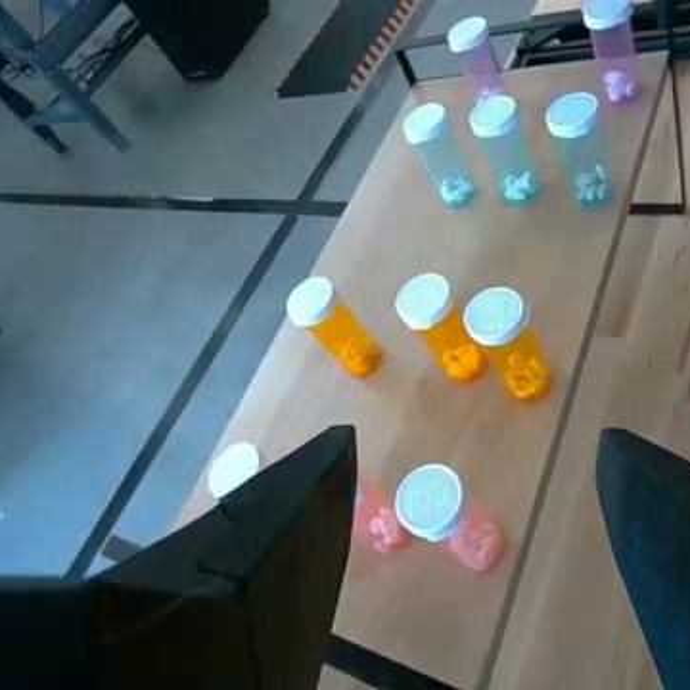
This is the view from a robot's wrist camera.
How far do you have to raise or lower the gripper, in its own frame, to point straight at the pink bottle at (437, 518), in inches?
Shift 3.1 in down.
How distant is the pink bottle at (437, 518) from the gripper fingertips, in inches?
Something like 4.8 in.
